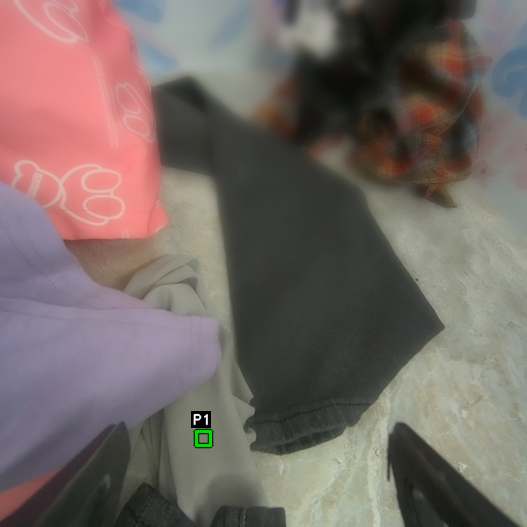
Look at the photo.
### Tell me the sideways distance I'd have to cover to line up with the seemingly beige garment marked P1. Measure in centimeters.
left: 3.2

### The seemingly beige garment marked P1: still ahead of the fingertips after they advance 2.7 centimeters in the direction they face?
yes

